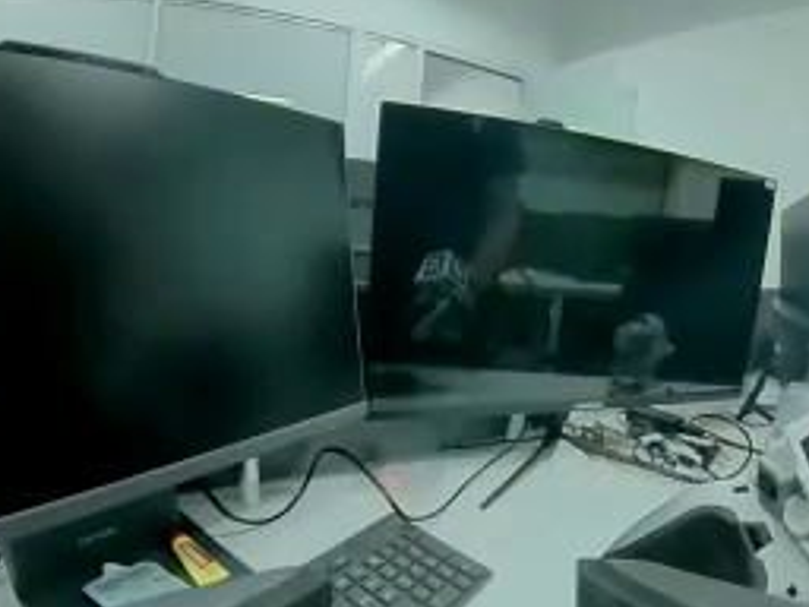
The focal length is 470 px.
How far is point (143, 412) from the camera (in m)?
0.316
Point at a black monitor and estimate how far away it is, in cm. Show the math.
Location: (548, 270)
Edge pixels: (558, 410), (579, 132)
Size in the image = sqrt((579 - 558)**2 + (410 - 132)**2) = 279 px
Physical size ~ 36.4 cm
Depth = focal length * physical size / size in the image = 470 * 36.4 / 279 = 61.3 cm
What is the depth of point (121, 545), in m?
0.376
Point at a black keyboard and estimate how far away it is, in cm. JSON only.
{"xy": [402, 580], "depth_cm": 40.5}
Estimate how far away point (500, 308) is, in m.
0.579
